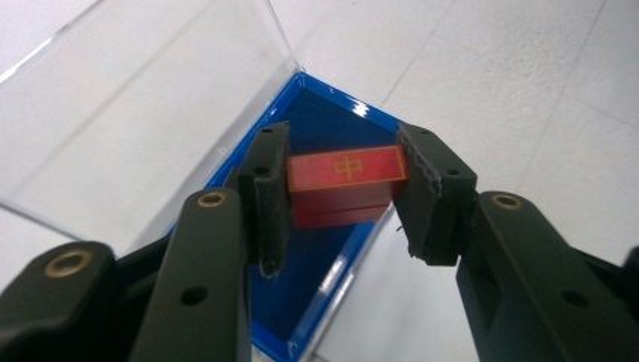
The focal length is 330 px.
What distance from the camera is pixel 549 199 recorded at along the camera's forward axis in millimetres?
178

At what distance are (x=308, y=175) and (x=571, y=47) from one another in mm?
233

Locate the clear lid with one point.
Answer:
(142, 98)

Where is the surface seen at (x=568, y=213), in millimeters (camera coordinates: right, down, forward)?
(134, 17, 175)

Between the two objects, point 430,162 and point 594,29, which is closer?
point 430,162

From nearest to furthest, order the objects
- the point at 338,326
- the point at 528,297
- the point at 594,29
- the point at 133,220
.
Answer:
the point at 528,297 → the point at 338,326 → the point at 133,220 → the point at 594,29

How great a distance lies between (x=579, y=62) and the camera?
0.217 m

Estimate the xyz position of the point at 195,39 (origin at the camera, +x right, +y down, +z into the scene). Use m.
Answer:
(-0.084, -0.096, 0.221)

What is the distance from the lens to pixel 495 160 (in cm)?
18.7

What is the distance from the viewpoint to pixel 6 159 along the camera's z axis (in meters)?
0.186

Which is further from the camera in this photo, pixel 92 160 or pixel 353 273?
pixel 92 160

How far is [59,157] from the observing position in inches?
7.34

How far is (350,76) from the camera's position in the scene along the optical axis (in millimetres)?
210

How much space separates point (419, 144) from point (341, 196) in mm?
29

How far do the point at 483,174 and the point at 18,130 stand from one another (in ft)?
0.893

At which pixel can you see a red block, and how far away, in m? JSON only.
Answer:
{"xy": [347, 181], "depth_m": 0.099}

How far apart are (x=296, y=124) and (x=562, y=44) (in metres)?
0.196

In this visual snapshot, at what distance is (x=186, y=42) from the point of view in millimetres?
220

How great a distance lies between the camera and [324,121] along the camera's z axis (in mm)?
181
